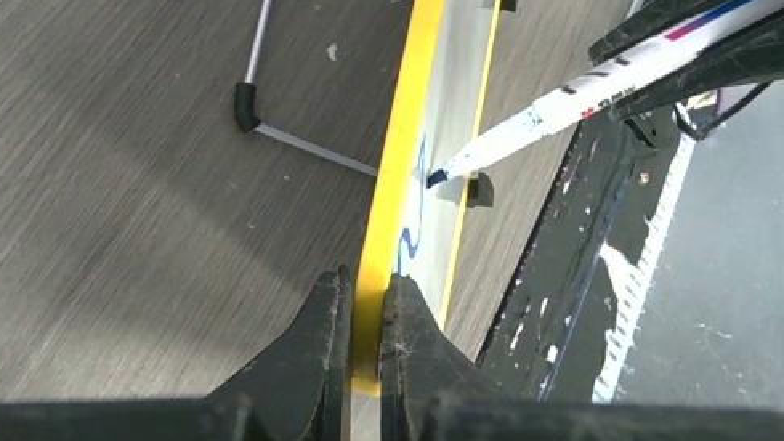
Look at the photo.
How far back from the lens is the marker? 17.0 cm
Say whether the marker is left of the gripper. no
